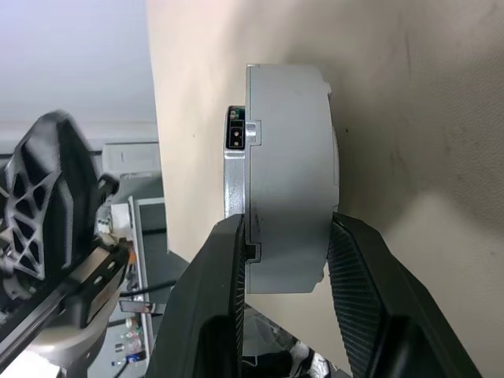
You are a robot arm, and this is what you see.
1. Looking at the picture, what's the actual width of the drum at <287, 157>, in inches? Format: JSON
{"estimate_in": 1.4}
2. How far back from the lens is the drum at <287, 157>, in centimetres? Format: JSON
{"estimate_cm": 8.7}
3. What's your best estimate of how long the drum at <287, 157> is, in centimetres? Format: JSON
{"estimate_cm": 7.7}
